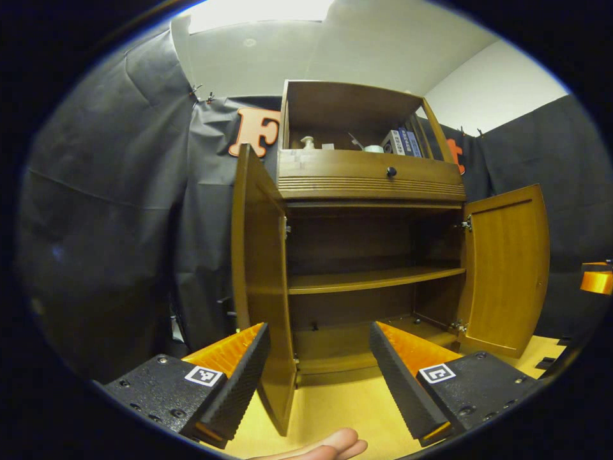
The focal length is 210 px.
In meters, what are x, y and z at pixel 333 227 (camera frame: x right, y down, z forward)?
(0.102, -0.012, 0.766)

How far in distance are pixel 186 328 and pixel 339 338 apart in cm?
55.2

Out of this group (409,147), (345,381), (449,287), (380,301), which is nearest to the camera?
(345,381)

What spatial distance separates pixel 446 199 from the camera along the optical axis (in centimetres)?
45.7

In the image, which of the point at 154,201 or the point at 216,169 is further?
the point at 216,169

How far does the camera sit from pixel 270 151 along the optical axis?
0.838m

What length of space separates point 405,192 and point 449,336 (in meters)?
0.567

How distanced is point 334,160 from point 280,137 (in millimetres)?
167

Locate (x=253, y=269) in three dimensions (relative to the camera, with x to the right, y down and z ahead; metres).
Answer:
(-0.052, 0.044, 0.193)

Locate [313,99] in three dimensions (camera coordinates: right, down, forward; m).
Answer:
(0.020, -0.581, 0.647)

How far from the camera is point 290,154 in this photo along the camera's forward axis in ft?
1.501

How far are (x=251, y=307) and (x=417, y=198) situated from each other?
1.521ft

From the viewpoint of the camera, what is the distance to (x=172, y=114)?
50.1 centimetres

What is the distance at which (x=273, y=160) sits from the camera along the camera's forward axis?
83.8 cm

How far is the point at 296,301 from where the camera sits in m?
0.773

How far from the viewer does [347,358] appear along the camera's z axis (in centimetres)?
48.7

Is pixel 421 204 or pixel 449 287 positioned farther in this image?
pixel 449 287

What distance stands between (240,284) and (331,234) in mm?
622

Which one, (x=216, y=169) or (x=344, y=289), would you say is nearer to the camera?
(x=344, y=289)

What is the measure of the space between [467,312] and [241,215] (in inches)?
26.51

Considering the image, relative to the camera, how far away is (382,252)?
0.773m

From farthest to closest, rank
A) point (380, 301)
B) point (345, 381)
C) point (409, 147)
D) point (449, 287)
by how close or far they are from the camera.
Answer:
1. point (380, 301)
2. point (409, 147)
3. point (449, 287)
4. point (345, 381)

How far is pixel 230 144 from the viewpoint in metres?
0.768
